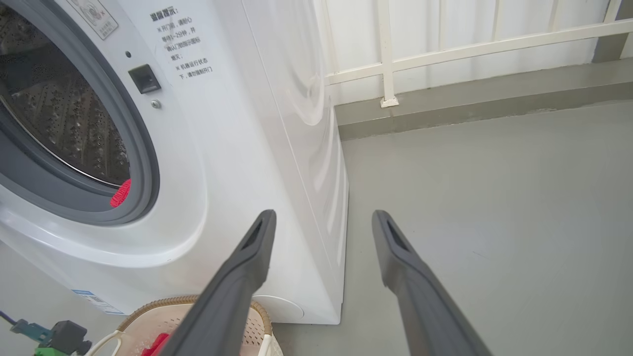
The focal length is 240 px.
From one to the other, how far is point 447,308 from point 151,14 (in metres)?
0.242

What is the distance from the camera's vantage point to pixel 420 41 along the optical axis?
3.194 ft

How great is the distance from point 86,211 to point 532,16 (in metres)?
1.434

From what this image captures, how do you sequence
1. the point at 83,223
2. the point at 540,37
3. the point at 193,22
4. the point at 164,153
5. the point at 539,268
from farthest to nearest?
the point at 540,37
the point at 539,268
the point at 83,223
the point at 164,153
the point at 193,22

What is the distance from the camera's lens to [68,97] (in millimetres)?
529

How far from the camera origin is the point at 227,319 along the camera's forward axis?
0.061 m

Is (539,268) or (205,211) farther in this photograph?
(539,268)

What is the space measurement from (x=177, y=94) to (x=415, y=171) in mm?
739

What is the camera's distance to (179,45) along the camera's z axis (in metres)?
0.177

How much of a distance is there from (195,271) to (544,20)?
137.9 centimetres

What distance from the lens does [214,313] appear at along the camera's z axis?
0.062 metres

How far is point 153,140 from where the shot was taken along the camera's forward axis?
25.7 cm

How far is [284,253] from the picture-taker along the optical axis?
32.0 centimetres

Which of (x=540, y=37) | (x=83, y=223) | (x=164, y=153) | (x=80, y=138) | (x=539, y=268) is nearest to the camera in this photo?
(x=164, y=153)

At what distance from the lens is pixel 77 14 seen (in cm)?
18.7

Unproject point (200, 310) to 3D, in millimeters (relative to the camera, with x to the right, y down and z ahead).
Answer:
(-30, 30, 63)

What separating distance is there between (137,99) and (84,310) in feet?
2.524

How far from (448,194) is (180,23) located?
2.312ft

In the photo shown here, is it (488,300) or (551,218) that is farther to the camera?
(551,218)

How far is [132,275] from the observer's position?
0.421 meters

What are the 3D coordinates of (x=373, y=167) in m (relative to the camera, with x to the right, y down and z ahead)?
(0.208, -0.104, 0.869)

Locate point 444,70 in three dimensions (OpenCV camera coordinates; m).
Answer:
(0.580, -0.565, 1.074)

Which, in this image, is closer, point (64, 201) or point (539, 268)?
point (64, 201)
